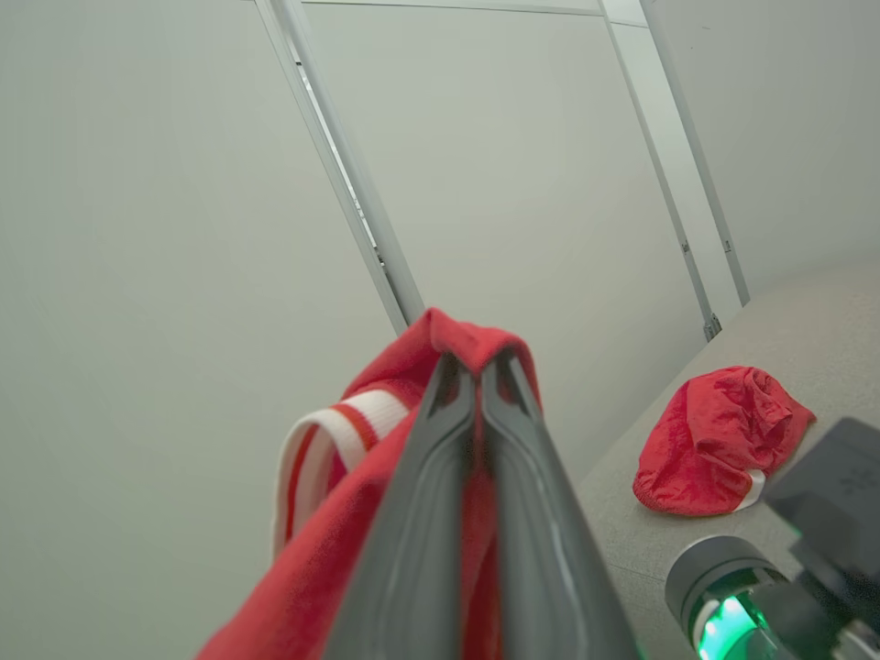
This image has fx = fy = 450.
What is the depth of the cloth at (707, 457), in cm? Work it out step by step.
Physical size ≈ 19.2 cm
Opposite edges: (666, 512), (769, 375)
Apparent size = √((769 - 666)² + (512 - 375)²) = 171 px
Depth = focal length × physical size / apparent size = 450 × 19.2 / 171 = 50.5 cm
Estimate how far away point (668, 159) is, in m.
1.384
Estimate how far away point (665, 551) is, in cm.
46.6
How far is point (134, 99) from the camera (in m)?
0.571
